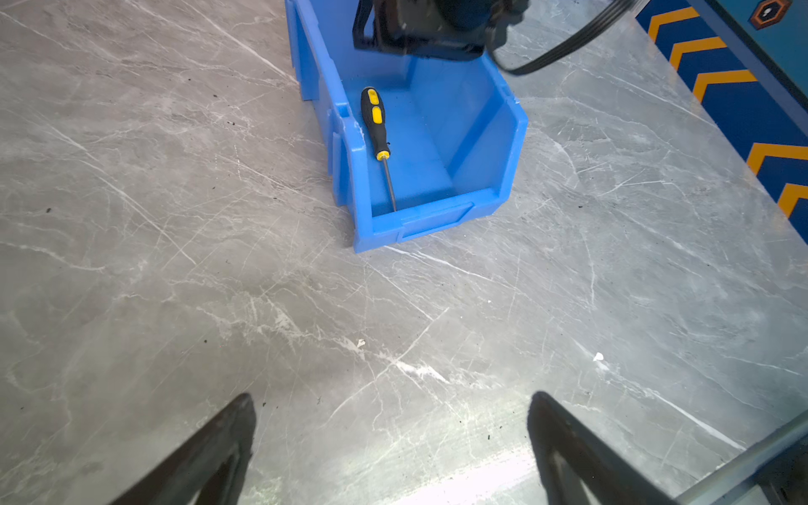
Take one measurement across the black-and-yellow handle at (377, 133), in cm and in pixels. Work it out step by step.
Real span ≈ 8.3 cm
Opposite edges: (368, 87), (382, 159)
Span in pixels = √((382 − 368)² + (159 − 87)²) = 73 px
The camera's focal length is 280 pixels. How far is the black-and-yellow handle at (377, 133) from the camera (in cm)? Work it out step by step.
Depth = focal length × real span / span in pixels = 280 × 8.3 / 73 = 31.8 cm
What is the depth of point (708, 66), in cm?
56.4
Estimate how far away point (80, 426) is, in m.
0.189
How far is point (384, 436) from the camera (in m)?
0.225
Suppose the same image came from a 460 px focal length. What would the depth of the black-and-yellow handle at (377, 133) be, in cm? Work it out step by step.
Depth = focal length × real span / span in pixels = 460 × 8.3 / 73 = 52.3 cm
